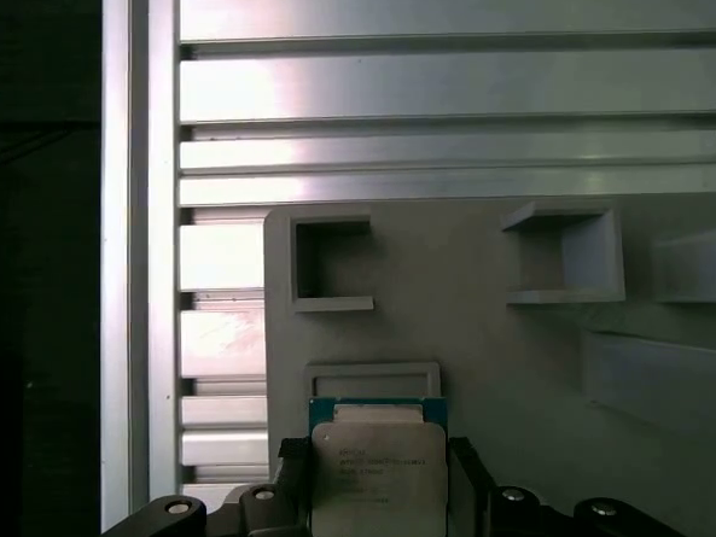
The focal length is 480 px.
d(the spot at pixel (263, 226), the cpu at (376, 480)) (cm) ... 12.2
farther one between the cpu at (376, 480) and the spot at pixel (263, 226) ... spot at pixel (263, 226)
3D dist the spot at pixel (73, 322) to the spot at pixel (63, 64) (cm) ... 59.7
